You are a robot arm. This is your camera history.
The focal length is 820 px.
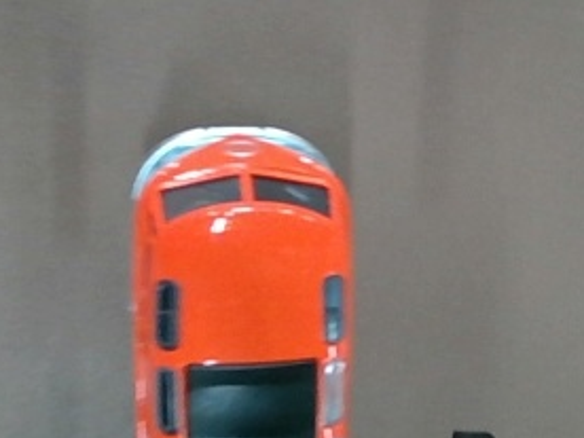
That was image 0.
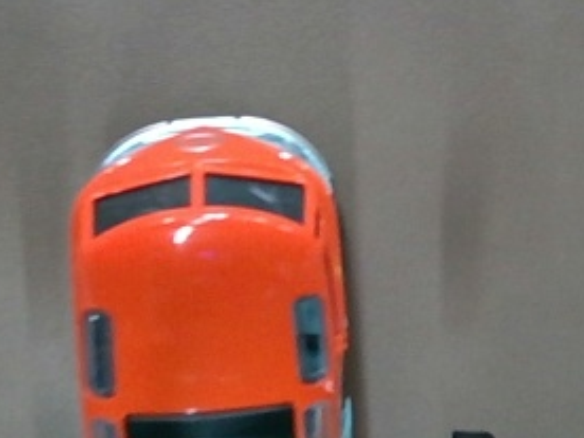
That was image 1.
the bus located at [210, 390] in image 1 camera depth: 13 centimeters
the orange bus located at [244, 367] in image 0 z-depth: 17 centimeters
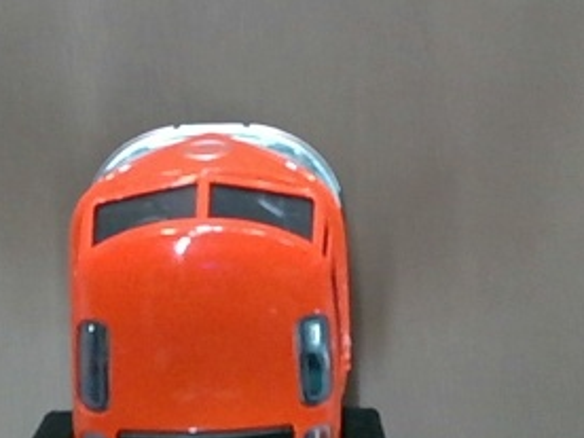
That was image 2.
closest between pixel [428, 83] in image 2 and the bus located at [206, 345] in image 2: the bus located at [206, 345] in image 2
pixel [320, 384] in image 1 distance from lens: 14 centimeters
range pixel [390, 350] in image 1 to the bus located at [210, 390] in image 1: 7 centimeters
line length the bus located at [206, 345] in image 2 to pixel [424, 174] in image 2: 7 centimeters
